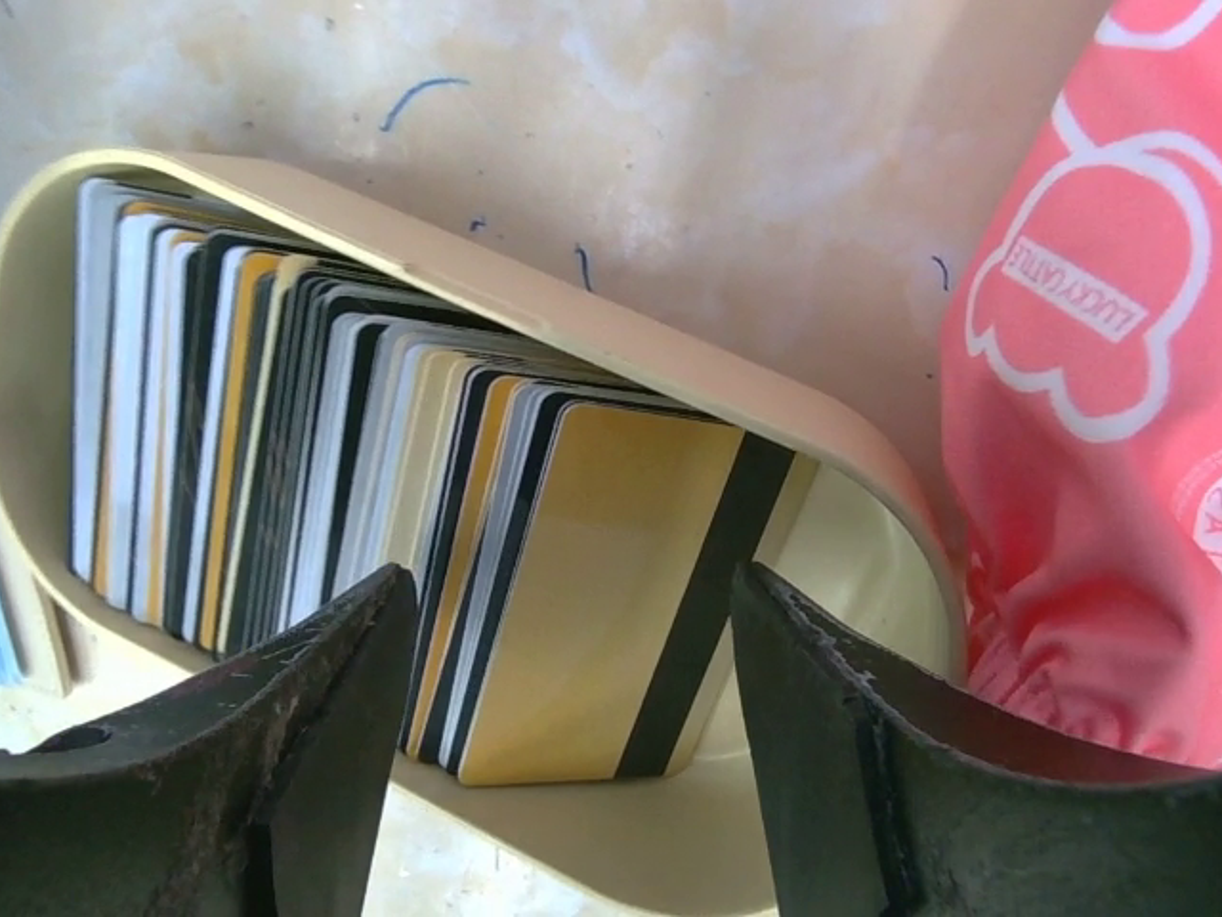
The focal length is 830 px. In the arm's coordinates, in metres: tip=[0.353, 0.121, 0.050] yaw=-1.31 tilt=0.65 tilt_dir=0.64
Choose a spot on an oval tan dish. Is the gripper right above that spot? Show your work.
Oval tan dish: pixel (652, 841)
Where the gripper would land: (574, 575)
Offset right in the image ≈ 0.014 m
Offset up in the image ≈ -0.059 m
Image right, in the arm's axes = (cos(yaw), sin(yaw)) = (cos(-1.31), sin(-1.31)) = (0.258, -0.966)
Image up, in the arm's axes = (-sin(yaw), cos(yaw)) = (0.966, 0.258)
Move = offset right × image right + offset up × image up = 0.014 × (0.258, -0.966) + (-0.059) × (0.966, 0.258) = (-0.053, -0.029) m
Target = tip + move = (0.353, 0.121) + (-0.053, -0.029) = (0.300, 0.092) m
Length of the move = √((-0.053)² + (-0.029)²) = 0.060 m
Lined up (within 0.02 m)? 0.060 ≥ 0.02, so no
